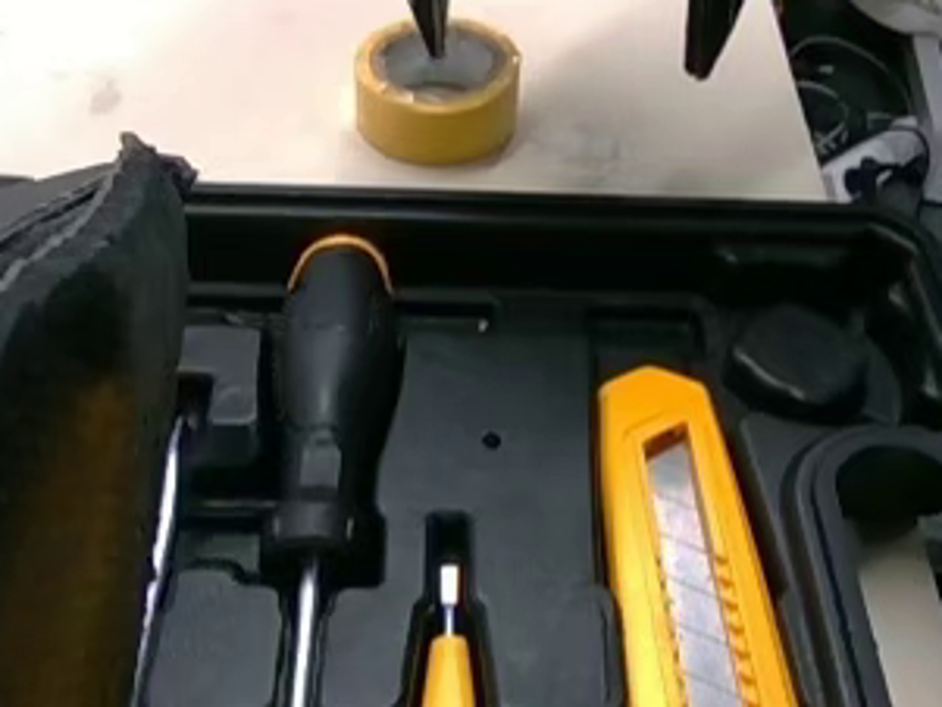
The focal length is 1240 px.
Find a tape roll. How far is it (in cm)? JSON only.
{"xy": [427, 111], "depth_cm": 33.7}
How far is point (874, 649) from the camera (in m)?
0.203
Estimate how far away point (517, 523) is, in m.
0.226
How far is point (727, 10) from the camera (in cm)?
32.3
